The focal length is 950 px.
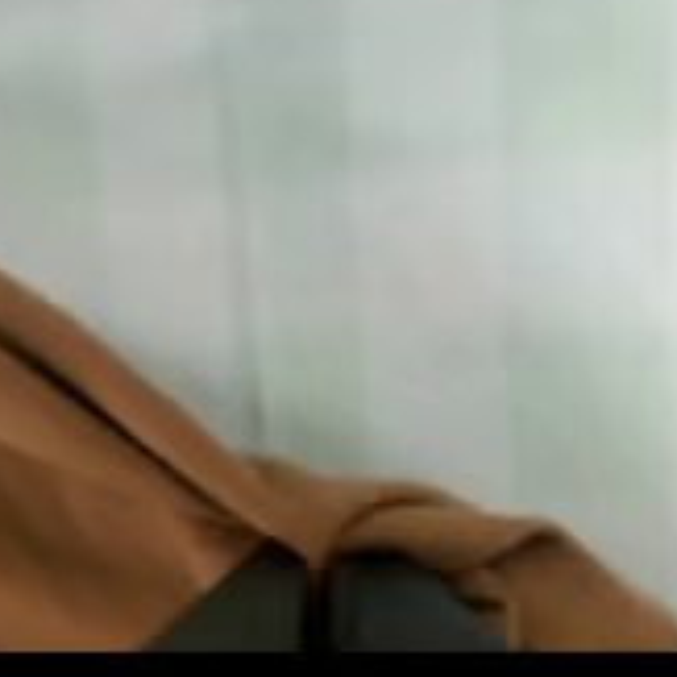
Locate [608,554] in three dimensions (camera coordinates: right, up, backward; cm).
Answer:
(7.0, -5.6, -24.9)

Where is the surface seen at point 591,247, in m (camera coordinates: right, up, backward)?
(0.063, 0.023, -0.240)

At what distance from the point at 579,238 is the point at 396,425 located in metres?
0.071

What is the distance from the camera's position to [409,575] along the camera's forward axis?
15.9 centimetres

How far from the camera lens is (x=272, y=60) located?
0.856 ft

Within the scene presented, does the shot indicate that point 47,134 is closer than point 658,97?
No

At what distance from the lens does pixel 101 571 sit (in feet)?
0.824

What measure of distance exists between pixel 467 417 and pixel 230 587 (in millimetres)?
120

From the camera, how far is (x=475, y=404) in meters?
0.256

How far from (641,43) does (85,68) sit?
6.13 inches

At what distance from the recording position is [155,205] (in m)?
0.281

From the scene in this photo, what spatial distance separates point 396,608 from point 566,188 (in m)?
0.133

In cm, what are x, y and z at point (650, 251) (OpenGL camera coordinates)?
(7.6, 2.1, -23.6)

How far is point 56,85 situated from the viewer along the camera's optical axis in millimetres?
286

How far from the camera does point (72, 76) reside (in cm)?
28.3

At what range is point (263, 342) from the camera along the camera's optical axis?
0.276 metres

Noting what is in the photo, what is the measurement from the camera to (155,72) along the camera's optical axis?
0.274m

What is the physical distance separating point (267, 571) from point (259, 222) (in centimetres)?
13.3

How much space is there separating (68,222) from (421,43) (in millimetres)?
121
